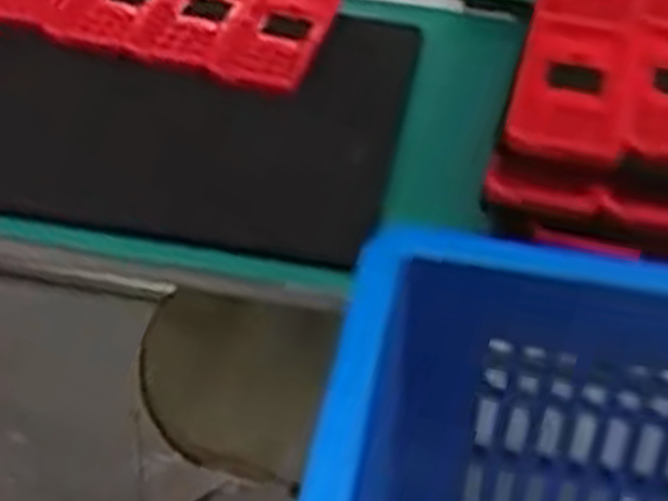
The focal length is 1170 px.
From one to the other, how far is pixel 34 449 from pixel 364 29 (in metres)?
0.797

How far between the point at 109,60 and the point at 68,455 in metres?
0.731

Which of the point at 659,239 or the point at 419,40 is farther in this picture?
the point at 419,40

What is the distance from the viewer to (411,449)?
28.82 inches

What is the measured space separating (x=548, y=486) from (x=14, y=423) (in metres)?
0.899

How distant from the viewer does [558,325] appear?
25.01 inches

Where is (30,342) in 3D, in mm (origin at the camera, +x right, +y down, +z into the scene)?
(-377, 114, 1454)

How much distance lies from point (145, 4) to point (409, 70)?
0.203 metres

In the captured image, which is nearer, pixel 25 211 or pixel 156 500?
pixel 25 211

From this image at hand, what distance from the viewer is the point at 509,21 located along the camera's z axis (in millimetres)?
848

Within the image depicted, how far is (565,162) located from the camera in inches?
26.08

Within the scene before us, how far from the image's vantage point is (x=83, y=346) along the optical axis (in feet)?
4.660

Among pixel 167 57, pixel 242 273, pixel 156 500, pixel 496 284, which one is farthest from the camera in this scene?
pixel 156 500

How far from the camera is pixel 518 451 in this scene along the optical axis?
727mm

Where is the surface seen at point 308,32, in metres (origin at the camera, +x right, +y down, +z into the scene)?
(-0.018, -0.156, 0.832)

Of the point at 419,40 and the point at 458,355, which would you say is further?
the point at 419,40

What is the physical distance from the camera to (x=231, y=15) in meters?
0.856

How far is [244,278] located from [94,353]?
75.9 cm

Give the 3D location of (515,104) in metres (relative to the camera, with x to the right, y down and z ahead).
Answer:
(0.109, -0.088, 0.707)

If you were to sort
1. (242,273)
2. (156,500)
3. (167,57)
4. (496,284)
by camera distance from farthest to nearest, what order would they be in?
(156,500)
(167,57)
(242,273)
(496,284)

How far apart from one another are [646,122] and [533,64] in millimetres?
93

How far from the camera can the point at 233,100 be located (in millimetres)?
789

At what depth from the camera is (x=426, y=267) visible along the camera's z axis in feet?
2.041
